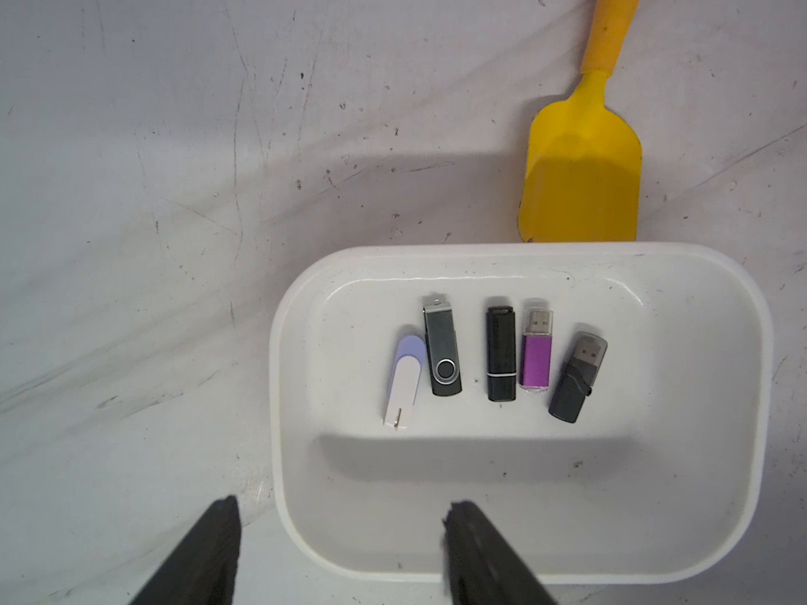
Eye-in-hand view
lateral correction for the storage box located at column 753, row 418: Right.
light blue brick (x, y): Not in this picture.
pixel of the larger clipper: Not in view.
